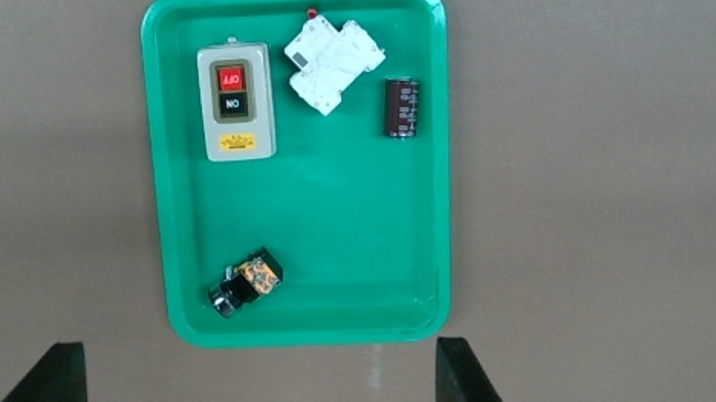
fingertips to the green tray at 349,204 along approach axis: 15.5 inches
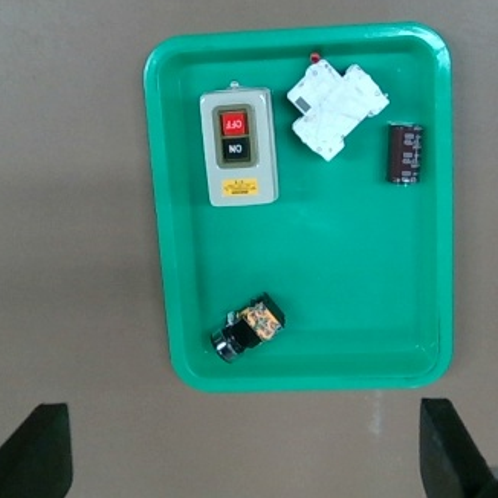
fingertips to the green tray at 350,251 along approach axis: 15.5 inches
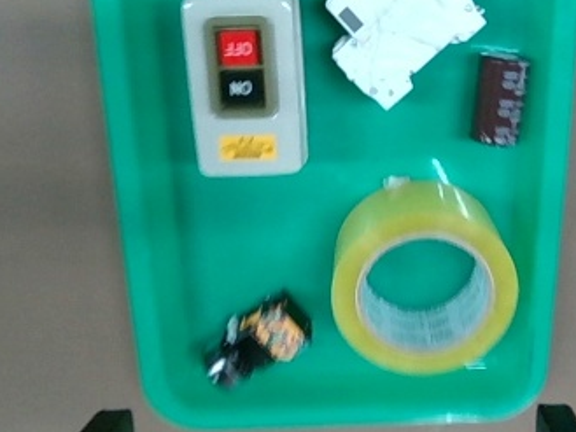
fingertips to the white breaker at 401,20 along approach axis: 8.3 inches
